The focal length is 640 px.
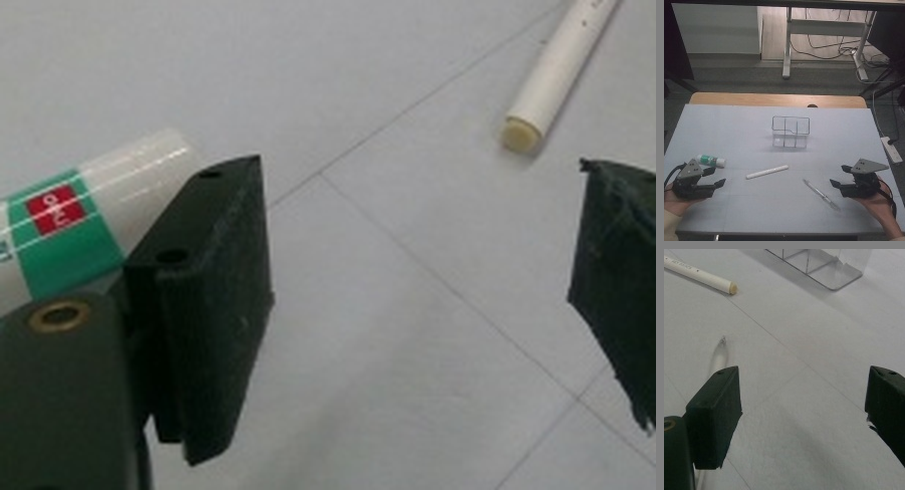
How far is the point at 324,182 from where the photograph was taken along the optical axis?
0.181 metres

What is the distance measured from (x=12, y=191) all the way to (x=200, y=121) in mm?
54

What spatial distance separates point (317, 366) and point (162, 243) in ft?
0.246

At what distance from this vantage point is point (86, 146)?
0.189m

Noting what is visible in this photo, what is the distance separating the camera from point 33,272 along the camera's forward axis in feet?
0.481

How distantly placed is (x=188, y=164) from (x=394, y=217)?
2.17 inches

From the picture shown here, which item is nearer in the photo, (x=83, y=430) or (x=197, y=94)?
(x=83, y=430)

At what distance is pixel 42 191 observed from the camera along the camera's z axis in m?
0.151

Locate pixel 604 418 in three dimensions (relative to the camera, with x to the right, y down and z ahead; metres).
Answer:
(0.064, 0.040, 0.141)

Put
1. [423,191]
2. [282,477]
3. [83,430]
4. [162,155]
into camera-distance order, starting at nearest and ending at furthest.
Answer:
[83,430] → [282,477] → [162,155] → [423,191]

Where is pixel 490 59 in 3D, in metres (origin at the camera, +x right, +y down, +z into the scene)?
(0.054, -0.061, 0.207)

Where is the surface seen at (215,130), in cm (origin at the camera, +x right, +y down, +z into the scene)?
(-3.3, -3.4, 19.2)

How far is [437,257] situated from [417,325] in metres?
0.021

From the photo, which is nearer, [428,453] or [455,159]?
[428,453]

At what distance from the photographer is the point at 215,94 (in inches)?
7.88

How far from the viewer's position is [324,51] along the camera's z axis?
0.691 feet

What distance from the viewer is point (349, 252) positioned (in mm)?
168

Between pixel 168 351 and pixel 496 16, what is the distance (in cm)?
18.5

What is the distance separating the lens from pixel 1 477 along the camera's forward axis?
0.056 metres

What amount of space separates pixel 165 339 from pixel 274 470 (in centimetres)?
6.9

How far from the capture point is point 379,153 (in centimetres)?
18.6

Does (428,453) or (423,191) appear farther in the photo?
(423,191)

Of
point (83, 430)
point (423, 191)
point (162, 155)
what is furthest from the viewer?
point (423, 191)
